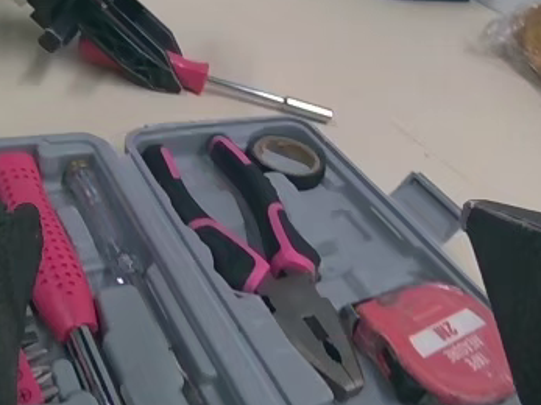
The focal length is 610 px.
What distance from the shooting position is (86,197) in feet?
0.864

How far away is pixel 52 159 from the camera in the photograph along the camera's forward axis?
0.878 feet

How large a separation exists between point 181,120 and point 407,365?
19.0 cm

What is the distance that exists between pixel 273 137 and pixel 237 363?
165mm

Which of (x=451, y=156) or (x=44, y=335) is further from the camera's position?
(x=451, y=156)

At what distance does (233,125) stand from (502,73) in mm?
378

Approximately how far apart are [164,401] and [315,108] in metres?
0.260

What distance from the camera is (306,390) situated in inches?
8.77

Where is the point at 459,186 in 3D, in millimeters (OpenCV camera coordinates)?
(120, -11, 406)

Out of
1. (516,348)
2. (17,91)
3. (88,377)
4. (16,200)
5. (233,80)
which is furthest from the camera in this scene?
(233,80)

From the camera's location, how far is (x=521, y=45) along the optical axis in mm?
622

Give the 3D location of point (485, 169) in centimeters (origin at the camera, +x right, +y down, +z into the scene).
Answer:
(15.0, -2.4, 44.3)

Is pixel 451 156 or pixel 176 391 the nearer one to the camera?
pixel 176 391

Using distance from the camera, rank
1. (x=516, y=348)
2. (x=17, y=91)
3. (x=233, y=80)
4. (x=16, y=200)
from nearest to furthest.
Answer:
(x=516, y=348), (x=16, y=200), (x=17, y=91), (x=233, y=80)

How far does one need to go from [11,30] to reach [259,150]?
182mm

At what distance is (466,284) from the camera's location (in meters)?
0.291

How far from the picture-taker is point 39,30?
1.262 feet

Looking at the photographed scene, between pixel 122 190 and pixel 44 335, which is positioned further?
pixel 122 190

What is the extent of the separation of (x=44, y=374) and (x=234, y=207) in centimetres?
12.5

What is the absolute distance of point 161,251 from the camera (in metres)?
0.245

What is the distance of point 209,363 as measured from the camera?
21.7 cm

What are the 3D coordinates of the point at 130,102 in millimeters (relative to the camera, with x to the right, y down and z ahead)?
(-84, -59, 356)

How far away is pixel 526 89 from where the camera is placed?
0.600m
